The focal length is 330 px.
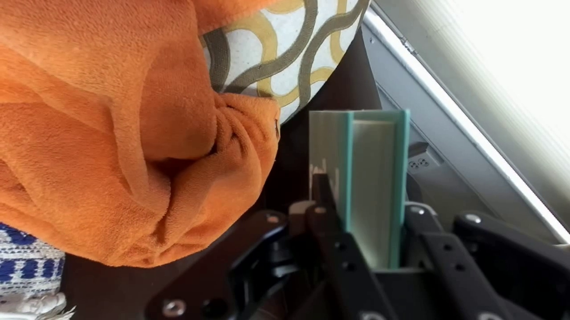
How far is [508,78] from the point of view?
805mm

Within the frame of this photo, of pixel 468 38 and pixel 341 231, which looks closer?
pixel 341 231

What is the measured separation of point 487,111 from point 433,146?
9.87 inches

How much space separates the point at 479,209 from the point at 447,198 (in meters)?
0.116

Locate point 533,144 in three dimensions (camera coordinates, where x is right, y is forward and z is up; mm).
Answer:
(679, 904, 47)

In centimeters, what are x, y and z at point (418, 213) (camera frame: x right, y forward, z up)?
(5.0, 12.5, -2.0)

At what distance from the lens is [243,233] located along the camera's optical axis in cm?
11.2

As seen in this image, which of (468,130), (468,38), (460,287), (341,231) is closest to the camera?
(460,287)

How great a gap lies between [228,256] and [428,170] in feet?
4.147

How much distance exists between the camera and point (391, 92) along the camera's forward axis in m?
1.056

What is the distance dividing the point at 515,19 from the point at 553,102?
0.786 ft

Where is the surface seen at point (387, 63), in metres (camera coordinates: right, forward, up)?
(0.295, 0.970, 0.291)

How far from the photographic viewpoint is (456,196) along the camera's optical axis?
4.112ft

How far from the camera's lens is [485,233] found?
111 mm

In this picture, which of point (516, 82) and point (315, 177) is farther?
point (516, 82)

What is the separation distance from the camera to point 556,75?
73.9 cm

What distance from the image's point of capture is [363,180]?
130 mm

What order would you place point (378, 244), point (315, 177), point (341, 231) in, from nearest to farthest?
point (341, 231) < point (378, 244) < point (315, 177)

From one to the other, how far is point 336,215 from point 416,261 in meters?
0.033

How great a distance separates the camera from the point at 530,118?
2.799ft

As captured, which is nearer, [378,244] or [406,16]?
[378,244]

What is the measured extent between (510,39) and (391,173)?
2.672ft

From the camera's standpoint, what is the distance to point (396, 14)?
32.89 inches
